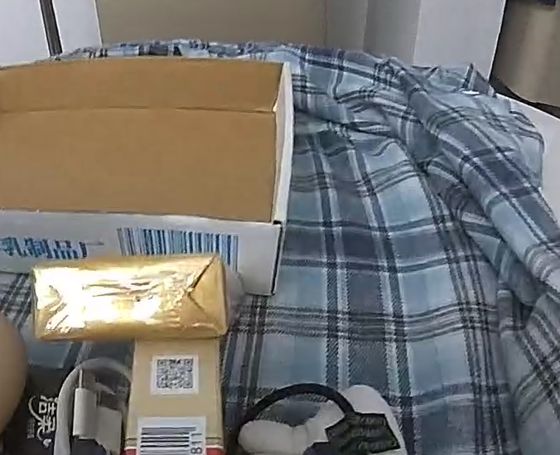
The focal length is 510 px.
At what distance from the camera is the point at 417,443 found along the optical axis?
0.167m

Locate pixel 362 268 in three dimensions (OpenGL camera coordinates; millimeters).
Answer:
(39, -19, -239)

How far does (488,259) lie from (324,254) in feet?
0.278

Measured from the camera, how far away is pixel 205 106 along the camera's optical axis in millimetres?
352

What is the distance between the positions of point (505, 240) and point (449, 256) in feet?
0.114

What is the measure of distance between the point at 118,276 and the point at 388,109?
0.246m

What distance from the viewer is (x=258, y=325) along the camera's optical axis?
207 millimetres

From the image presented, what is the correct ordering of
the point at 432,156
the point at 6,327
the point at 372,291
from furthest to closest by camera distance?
the point at 432,156 > the point at 372,291 > the point at 6,327

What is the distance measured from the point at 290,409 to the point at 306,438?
0.089 ft

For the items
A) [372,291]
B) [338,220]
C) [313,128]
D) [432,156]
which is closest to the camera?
[372,291]

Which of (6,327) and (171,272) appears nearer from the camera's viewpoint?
(171,272)

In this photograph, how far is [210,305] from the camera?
12.3 cm

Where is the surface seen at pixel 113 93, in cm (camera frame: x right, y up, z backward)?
(-11.6, 10.1, -34.8)

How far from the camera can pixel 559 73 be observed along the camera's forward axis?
128.2 centimetres

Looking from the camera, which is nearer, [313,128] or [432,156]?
[432,156]

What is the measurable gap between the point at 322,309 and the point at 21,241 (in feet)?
0.441

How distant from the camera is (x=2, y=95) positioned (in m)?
0.344

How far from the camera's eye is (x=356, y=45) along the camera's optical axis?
5.562ft

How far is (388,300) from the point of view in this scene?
0.735 feet

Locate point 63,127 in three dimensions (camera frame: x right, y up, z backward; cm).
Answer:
(-14.8, 7.5, -33.2)

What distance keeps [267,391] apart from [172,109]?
0.235m

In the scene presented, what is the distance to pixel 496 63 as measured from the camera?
4.578ft

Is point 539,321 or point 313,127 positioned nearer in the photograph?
point 539,321
